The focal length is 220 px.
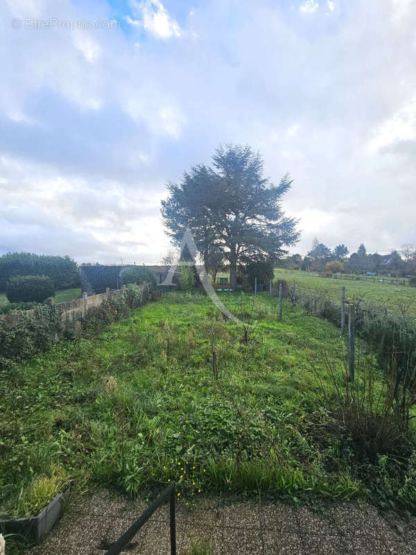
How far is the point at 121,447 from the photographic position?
2.44m

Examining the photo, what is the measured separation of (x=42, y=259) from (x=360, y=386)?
777 inches

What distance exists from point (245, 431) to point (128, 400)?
1773 millimetres

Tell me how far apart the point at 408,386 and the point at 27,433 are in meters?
4.48

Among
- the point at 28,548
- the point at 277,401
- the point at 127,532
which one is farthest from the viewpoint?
the point at 277,401

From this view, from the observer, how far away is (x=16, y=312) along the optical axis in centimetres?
474

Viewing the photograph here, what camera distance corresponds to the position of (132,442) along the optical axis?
2494 mm

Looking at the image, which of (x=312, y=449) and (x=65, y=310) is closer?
(x=312, y=449)

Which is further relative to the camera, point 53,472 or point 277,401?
point 277,401

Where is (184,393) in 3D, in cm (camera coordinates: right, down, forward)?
(-37, 183, 357)

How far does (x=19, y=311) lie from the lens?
4.85m

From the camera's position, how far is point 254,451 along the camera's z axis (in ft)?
7.57

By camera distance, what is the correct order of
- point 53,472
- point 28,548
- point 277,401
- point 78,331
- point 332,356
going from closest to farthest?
point 28,548 < point 53,472 < point 277,401 < point 332,356 < point 78,331

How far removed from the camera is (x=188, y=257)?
1884cm

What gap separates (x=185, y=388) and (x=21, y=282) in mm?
13416

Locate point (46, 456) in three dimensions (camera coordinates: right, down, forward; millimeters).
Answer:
(-1627, 1794, 2258)

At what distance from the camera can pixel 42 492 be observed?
6.01 ft

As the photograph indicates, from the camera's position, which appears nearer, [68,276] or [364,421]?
[364,421]

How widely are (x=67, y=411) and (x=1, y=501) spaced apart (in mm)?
1348

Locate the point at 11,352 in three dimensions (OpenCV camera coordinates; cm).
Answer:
(-377, 143, 431)

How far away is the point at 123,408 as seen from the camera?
316 centimetres

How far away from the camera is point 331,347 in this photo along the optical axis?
219 inches

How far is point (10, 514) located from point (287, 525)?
6.88ft
